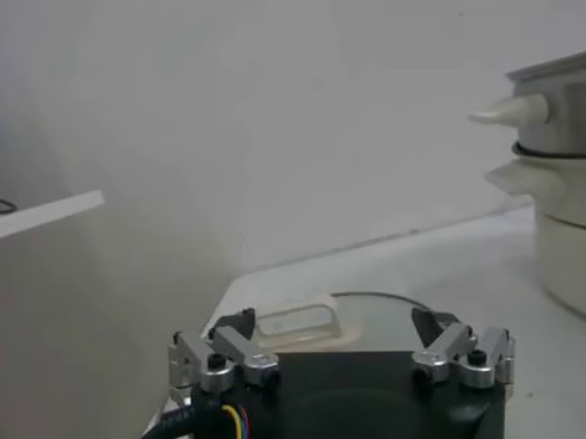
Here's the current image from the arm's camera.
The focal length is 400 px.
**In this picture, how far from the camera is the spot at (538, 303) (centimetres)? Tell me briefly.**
The distance from the camera to the spot at (538, 303) is 37.1 centimetres.

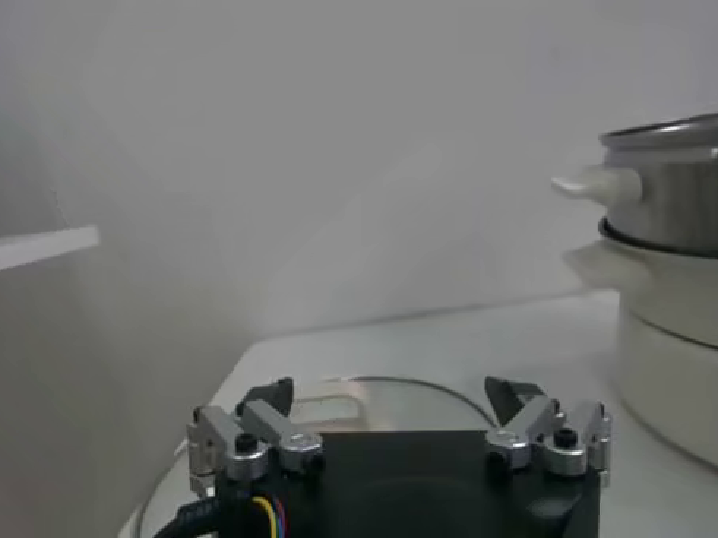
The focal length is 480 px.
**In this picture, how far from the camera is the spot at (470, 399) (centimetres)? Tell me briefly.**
The distance from the camera to the spot at (470, 399) is 43.7 centimetres.

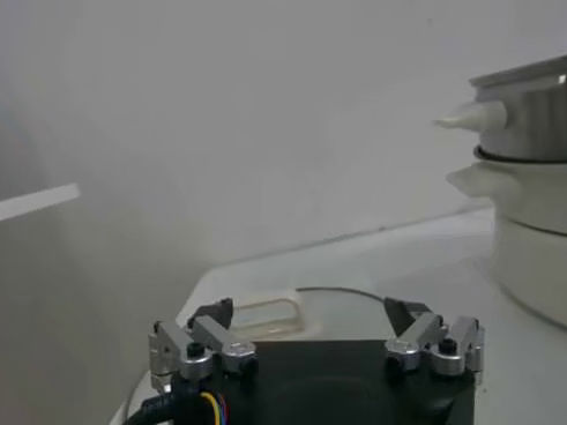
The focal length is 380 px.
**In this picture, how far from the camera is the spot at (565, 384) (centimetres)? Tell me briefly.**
The distance from the camera to the spot at (565, 384) is 26.2 centimetres.

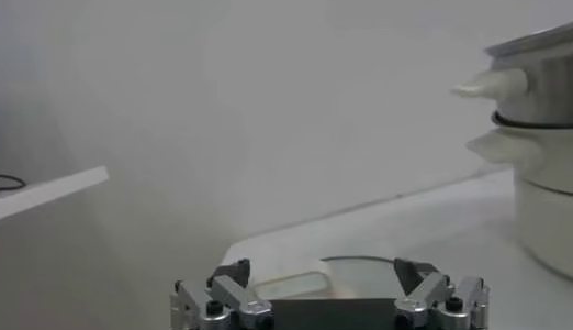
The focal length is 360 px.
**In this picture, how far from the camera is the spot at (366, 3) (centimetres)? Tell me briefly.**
The distance from the camera to the spot at (366, 3) is 61.0 centimetres.

